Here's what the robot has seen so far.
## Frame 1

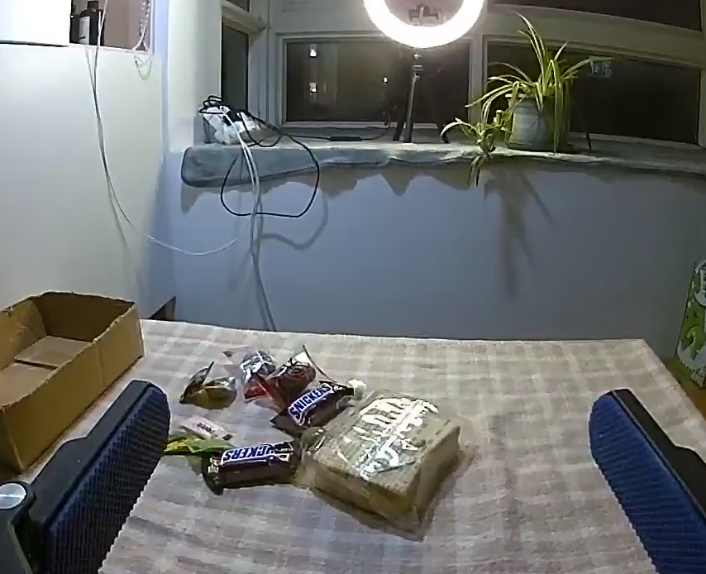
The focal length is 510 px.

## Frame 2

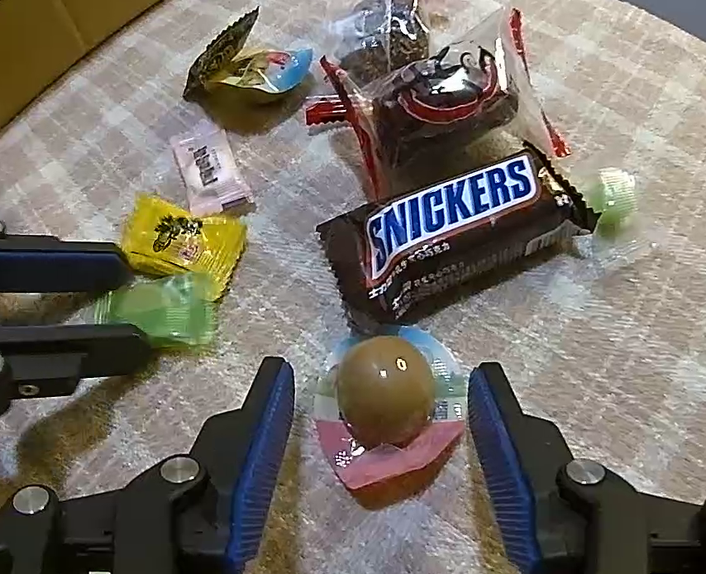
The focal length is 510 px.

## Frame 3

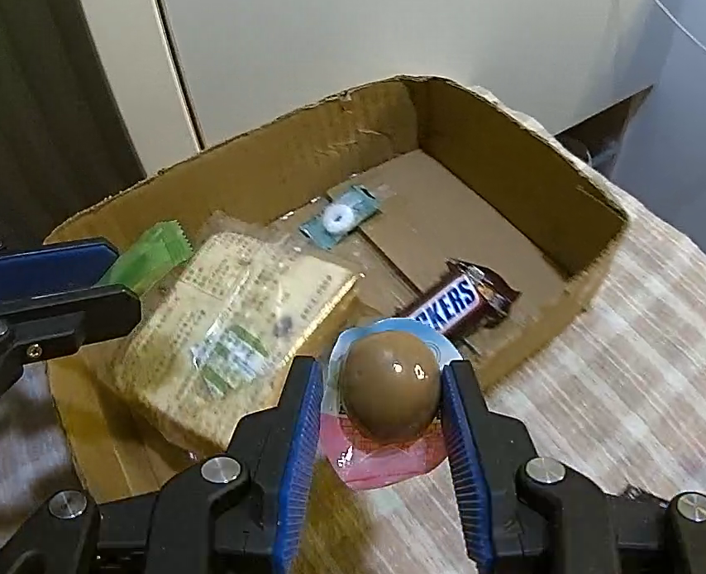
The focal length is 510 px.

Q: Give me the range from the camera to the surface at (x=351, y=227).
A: 29.3 cm
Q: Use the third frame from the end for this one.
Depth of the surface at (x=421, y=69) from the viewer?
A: 103.1 cm
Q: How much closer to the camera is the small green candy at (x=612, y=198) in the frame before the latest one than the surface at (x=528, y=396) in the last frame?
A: 9.1 cm
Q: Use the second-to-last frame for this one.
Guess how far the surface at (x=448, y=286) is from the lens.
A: 14.3 cm
